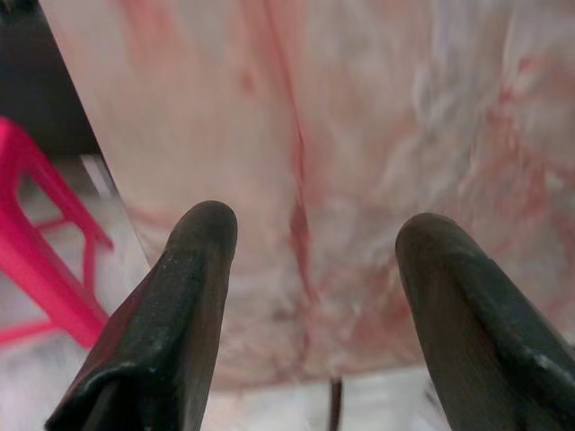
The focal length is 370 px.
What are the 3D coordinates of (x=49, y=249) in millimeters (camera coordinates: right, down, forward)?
(-434, 68, 661)

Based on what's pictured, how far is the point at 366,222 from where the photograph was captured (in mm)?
302

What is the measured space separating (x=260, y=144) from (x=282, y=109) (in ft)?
0.093

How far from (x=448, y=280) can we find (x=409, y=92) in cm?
19.1

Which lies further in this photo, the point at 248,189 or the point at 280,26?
the point at 248,189

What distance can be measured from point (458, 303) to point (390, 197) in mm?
228

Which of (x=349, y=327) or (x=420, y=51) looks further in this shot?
(x=349, y=327)

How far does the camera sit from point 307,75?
21.9 cm

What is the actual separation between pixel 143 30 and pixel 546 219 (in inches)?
14.31

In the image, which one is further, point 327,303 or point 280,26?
point 327,303

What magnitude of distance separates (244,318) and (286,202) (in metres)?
0.156

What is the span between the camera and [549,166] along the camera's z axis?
0.291 meters

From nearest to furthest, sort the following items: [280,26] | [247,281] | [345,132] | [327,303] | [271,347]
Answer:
[280,26]
[345,132]
[247,281]
[327,303]
[271,347]

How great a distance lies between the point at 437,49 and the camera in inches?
8.56

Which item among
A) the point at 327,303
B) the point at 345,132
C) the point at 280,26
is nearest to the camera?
the point at 280,26

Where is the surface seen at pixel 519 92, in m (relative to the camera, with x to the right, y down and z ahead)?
(0.157, -0.081, 0.243)

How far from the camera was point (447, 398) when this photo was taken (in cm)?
7.4

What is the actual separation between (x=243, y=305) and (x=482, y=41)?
288 mm

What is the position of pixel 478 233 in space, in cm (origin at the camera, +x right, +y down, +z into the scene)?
(17.7, 1.9, 33.3)

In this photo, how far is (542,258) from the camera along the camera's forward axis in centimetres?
37.4

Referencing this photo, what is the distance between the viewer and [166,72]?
0.208 meters

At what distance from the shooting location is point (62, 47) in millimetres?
194

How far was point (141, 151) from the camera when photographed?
0.238 meters
